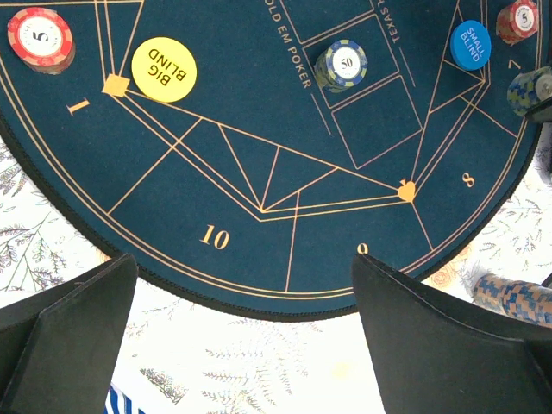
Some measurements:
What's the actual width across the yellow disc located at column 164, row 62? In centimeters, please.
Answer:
5.0 centimetres
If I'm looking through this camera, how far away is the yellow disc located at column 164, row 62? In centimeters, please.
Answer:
29.3 centimetres
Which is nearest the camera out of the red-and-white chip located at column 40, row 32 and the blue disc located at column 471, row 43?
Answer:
the red-and-white chip
